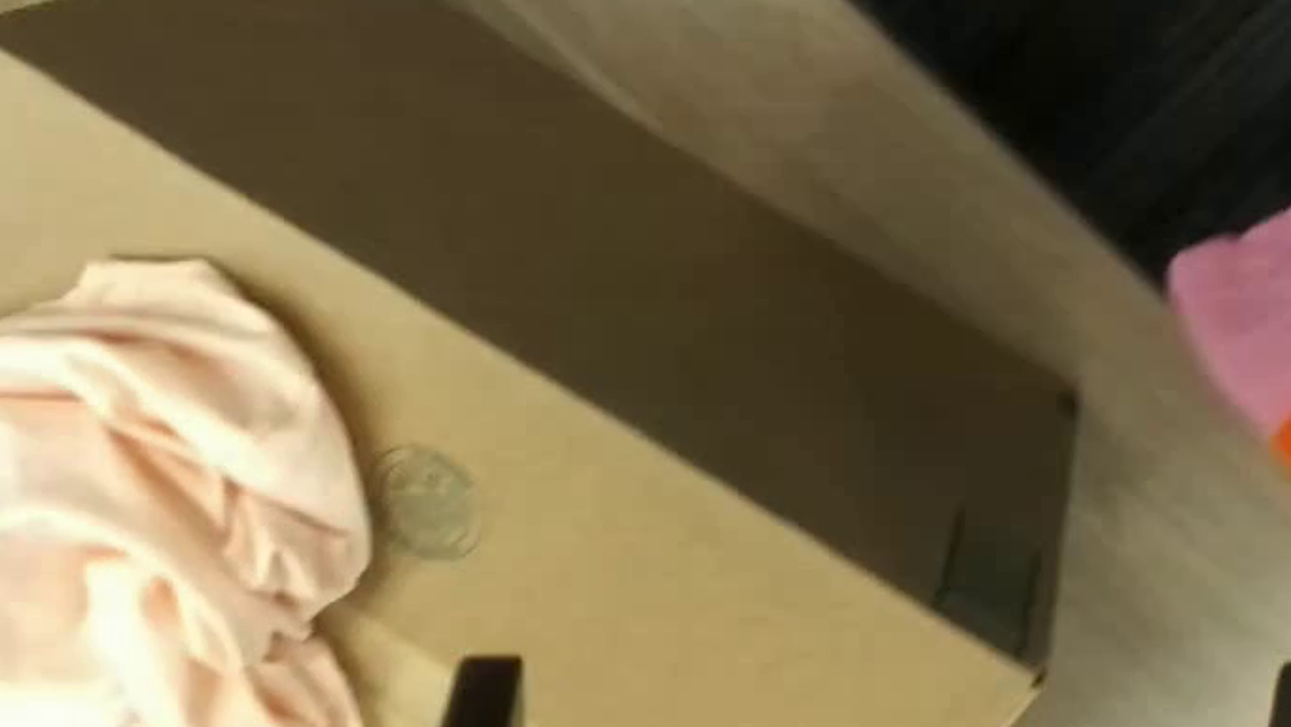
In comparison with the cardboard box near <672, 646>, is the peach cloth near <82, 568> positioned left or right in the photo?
Left.

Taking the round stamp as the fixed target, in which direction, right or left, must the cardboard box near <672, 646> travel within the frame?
Left.

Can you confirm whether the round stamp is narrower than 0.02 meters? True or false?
False.

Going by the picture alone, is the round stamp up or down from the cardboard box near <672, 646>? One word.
Up.

